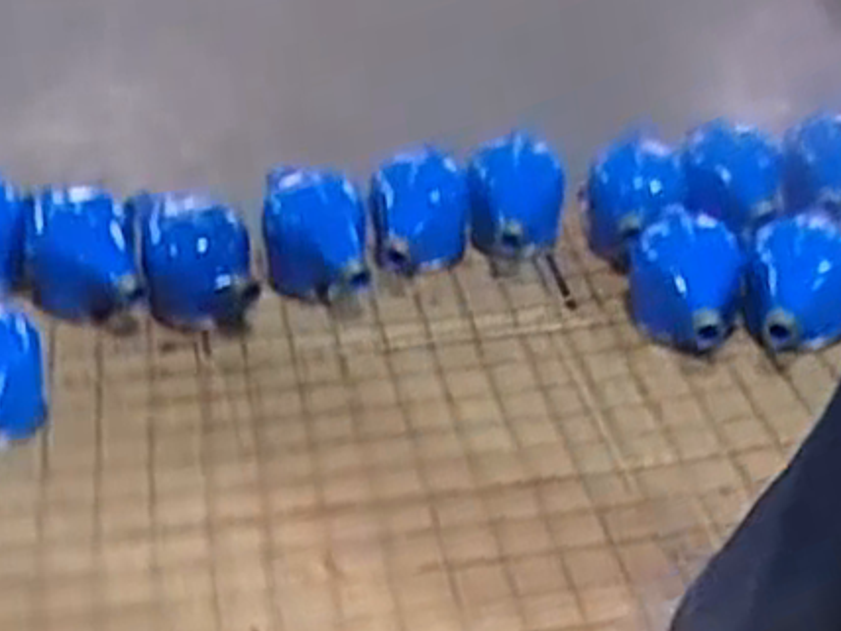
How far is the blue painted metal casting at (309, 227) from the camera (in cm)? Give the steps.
Edges: (315, 169), (315, 301)
Actual size ≈ 10.2 cm
Size in pixels = 301 − 169 = 132 px
Focal length ≈ 1470 px
Distance from the camera = focal length × actual size / size in pixels = 1470 × 10.2 / 132 = 113.6 cm
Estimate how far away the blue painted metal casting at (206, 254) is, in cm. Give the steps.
Edges: (197, 195), (197, 331)
Actual size ≈ 10.0 cm
Size in pixels = 331 − 195 = 136 px
Distance from the camera = focal length × actual size / size in pixels = 1470 × 10.0 / 136 = 108.1 cm
